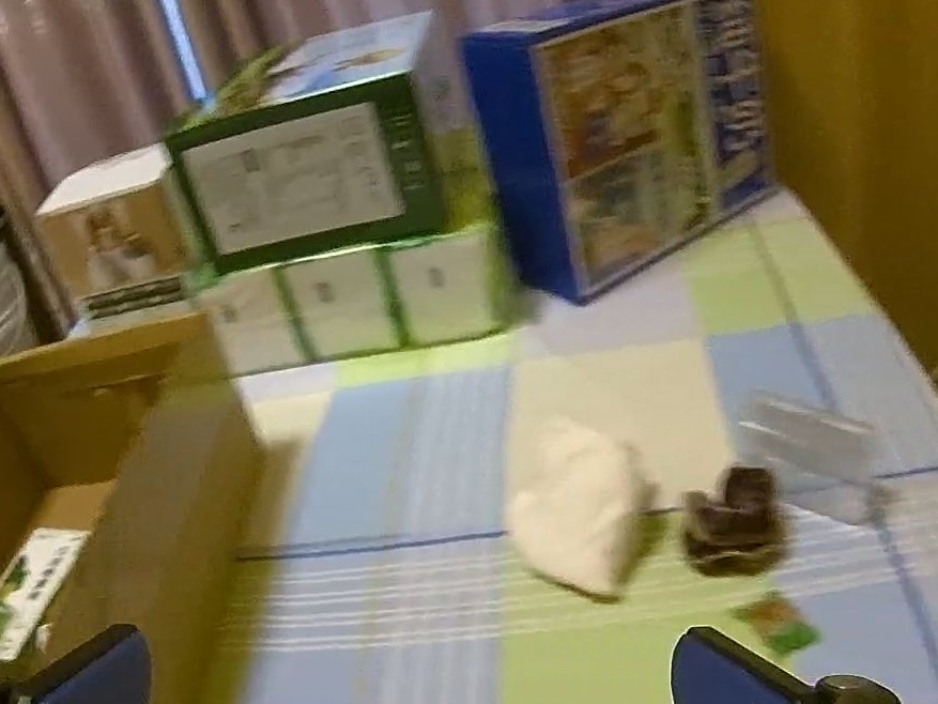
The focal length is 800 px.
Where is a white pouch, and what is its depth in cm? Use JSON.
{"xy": [579, 519], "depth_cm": 42.6}
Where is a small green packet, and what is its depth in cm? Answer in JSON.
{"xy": [779, 623], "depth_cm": 36.4}
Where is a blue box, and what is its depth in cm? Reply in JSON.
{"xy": [628, 127], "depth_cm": 59.8}
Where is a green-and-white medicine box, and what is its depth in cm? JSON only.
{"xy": [22, 594], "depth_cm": 48.6}
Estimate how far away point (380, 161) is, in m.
0.57
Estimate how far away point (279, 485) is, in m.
0.57
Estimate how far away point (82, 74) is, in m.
1.52
